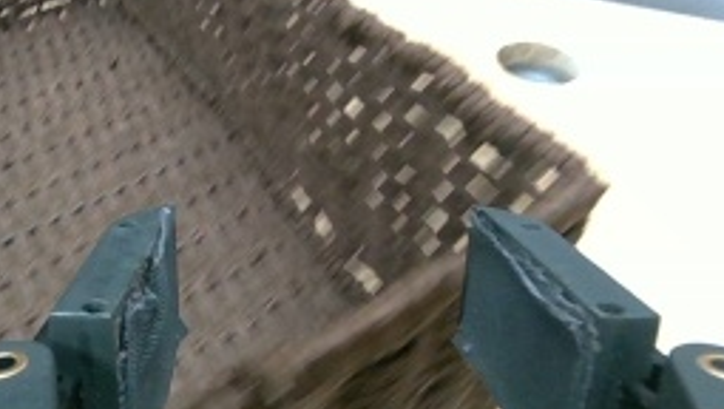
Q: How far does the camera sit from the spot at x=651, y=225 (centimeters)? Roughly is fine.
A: 30 cm
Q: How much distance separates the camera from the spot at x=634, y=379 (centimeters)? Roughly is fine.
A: 7 cm
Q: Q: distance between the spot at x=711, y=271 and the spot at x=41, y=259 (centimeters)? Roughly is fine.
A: 28 cm
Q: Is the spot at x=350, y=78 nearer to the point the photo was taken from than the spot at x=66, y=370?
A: nope
